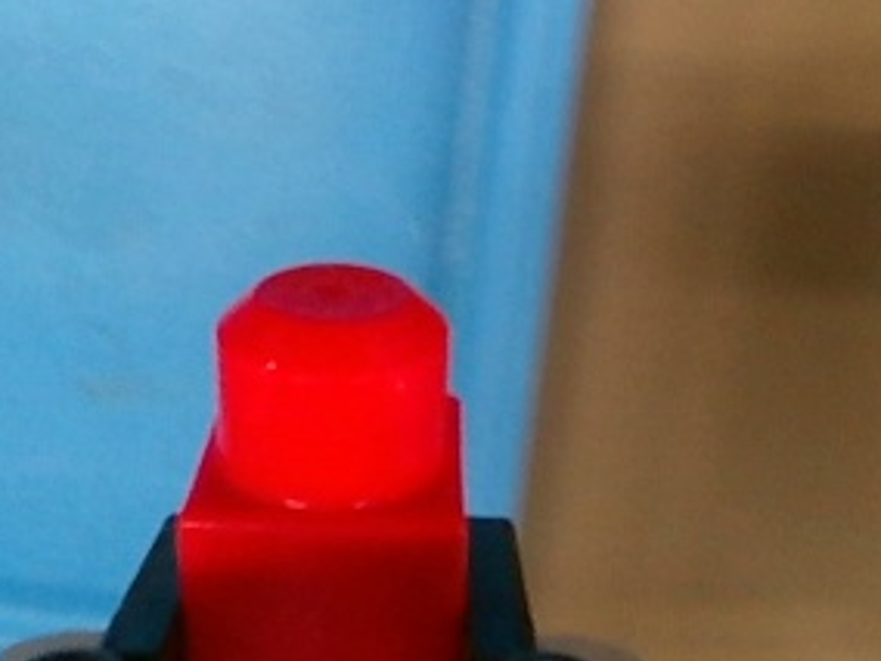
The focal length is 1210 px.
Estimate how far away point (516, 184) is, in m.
0.319
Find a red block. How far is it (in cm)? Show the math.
Location: (321, 519)
Opposite edges: (181, 535), (466, 535)
Size in pixels = 466 − 181 = 285 px
True size ≈ 3.1 cm
Distance from the camera = focal length × true size / size in pixels = 1210 × 3.1 / 285 = 13.2 cm
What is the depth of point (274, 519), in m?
0.131
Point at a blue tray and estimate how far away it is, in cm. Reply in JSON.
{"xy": [38, 1], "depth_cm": 33.6}
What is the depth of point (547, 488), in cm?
37.2
